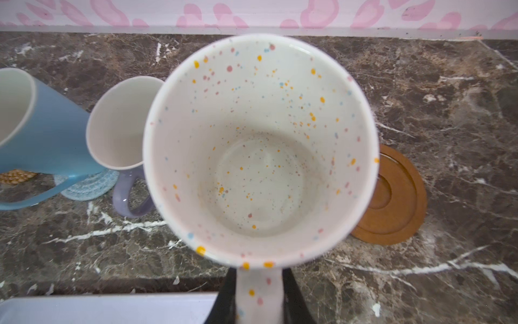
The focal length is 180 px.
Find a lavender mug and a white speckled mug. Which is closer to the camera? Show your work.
Lavender mug: at (116, 125), depth: about 18.8 cm
White speckled mug: at (261, 153), depth: about 13.9 cm
Depths: 13.9 < 18.8
Answer: white speckled mug
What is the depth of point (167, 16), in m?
0.332
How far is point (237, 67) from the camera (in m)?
0.088
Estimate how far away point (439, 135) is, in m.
0.231
